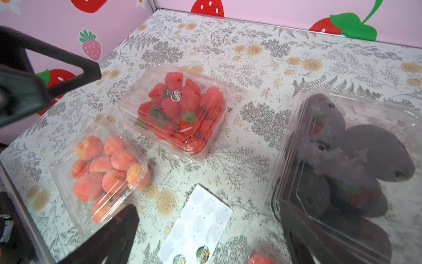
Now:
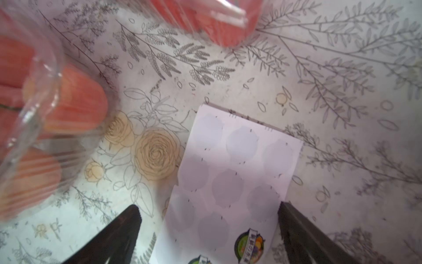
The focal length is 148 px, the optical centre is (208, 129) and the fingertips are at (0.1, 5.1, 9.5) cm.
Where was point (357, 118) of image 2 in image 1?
[242, 188]
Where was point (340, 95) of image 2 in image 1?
[236, 179]
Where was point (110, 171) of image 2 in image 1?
[144, 208]
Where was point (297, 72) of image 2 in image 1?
[222, 169]
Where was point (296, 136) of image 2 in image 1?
[221, 194]
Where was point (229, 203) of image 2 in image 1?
[199, 230]
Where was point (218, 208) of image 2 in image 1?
[193, 232]
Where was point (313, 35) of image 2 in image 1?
[228, 156]
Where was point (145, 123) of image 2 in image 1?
[163, 187]
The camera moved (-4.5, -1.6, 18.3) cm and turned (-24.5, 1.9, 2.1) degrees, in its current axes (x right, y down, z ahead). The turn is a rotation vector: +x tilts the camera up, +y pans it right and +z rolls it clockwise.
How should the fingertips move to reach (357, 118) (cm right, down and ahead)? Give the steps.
Same point in image 1: (242, 188)
Lens distortion: small
Corrected for the turn = (242, 188) rotated by (24.5, -1.9, -2.1) degrees = (236, 121)
Shift in x = 236 − 357 = -121 px
Pixels from centre = 236 − 208 = 28 px
Depth = (focal length × move right − pixels from centre × move ahead) ÷ shift = (148 × (-4.5) − 28 × 18.3) ÷ (-121) = (-666 − 512.4) ÷ (-121) = -1178.4 ÷ (-121) = 9.7 cm
Right of the camera = (x − centre x) × depth ÷ focal length = (357 − 208) × 9.7 ÷ 148 = 9.8 cm
Down from the camera = (y − centre y) × depth ÷ focal length = (118 − 129) × 9.7 ÷ 148 = -0.7 cm
From the fingertips = (right, down, depth) − fingertips = (9.8, -0.7, 9.7) − (0.1, 5.1, 9.5) = (9.7, -5.8, 0.2) cm
Between the fingers? no
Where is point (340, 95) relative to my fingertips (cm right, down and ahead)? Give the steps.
Same point in image 1: (236, 179)
Lens distortion: small
Corrected for the turn = (236, 179) rotated by (24.5, -1.9, -2.1) degrees = (230, 113)
Shift in x = 230 − 340 = -110 px
Pixels from centre = 230 − 208 = 22 px
Depth = (focal length × move right − pixels from centre × move ahead) ÷ shift = (148 × (-4.5) − 22 × 18.3) ÷ (-110) = (-666 − 402.6) ÷ (-110) = -1068.6 ÷ (-110) = 9.7 cm
Right of the camera = (x − centre x) × depth ÷ focal length = (340 − 208) × 9.7 ÷ 148 = 8.7 cm
Down from the camera = (y − centre y) × depth ÷ focal length = (95 − 129) × 9.7 ÷ 148 = -2.2 cm
From the fingertips = (right, down, depth) − fingertips = (8.7, -2.2, 9.7) − (0.1, 5.1, 9.5) = (8.6, -7.3, 0.2) cm
Between the fingers? no
